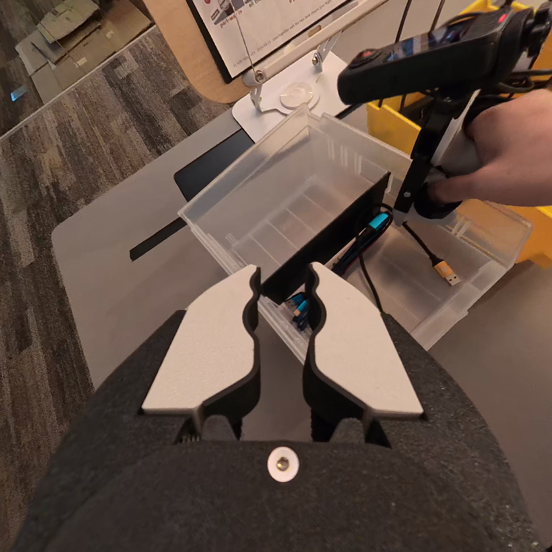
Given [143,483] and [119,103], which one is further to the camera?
[119,103]

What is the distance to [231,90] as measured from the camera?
345mm

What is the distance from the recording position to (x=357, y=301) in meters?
0.099

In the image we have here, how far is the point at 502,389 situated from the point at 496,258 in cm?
15.5

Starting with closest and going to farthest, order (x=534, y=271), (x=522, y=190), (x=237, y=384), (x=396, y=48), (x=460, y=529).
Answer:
(x=460, y=529)
(x=237, y=384)
(x=522, y=190)
(x=396, y=48)
(x=534, y=271)

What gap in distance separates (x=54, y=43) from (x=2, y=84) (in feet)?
1.934

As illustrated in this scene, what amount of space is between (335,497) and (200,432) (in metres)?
0.035

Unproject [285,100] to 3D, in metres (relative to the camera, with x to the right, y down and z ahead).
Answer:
(0.019, -0.323, 0.486)

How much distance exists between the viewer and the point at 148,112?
177.6cm

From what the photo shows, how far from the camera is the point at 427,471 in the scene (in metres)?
0.046

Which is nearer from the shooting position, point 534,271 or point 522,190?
point 522,190

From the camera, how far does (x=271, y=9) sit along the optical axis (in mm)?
308

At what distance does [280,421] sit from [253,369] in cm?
30.0

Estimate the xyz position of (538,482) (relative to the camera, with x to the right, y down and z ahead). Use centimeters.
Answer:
(27.0, 21.3, 24.5)

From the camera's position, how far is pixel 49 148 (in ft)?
6.310

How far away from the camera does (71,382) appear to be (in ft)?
4.168

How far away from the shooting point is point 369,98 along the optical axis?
8.35 inches

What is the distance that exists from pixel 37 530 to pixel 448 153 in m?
0.293

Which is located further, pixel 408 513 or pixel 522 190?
pixel 522 190

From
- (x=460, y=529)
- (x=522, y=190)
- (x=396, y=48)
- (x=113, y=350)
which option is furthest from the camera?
(x=113, y=350)

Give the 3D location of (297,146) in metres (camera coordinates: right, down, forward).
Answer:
(0.031, -0.178, 0.362)

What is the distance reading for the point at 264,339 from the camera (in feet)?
1.193

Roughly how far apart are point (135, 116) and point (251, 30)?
190.0 cm
